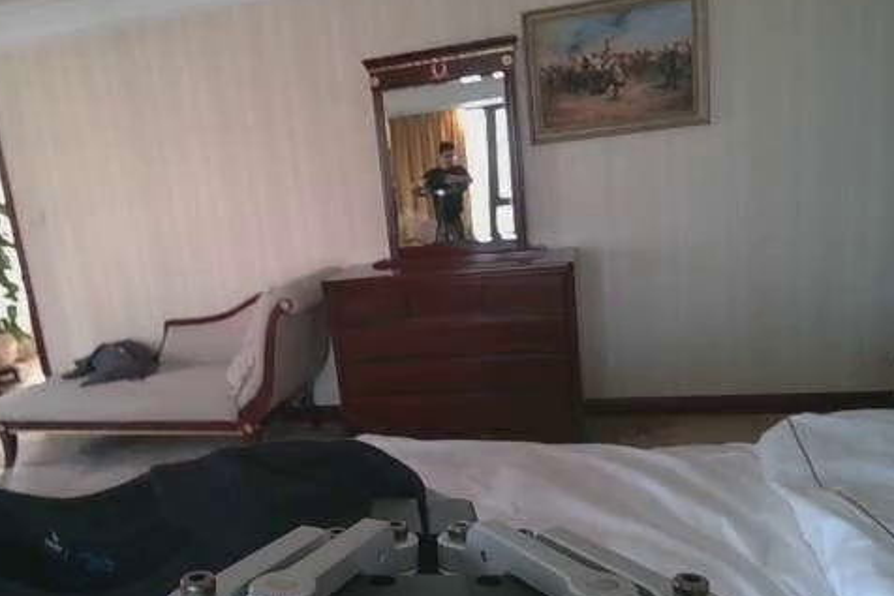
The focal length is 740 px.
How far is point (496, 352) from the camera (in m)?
3.341
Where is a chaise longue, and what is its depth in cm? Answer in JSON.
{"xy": [164, 382], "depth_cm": 388.3}
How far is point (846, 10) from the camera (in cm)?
305.6
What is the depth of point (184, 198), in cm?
410.4
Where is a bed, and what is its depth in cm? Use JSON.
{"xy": [673, 487], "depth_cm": 159.7}
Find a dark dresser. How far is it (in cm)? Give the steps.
Position in the image: (447, 348)
Endpoints: (333, 338), (577, 347)
Size in the image = √((577 - 333)² + (347 - 338)²) = 244 px
Real size ≈ 112.9 cm
Distance from the camera = focal length · real size / size in the image = 740 · 112.9 / 244 = 342.4 cm
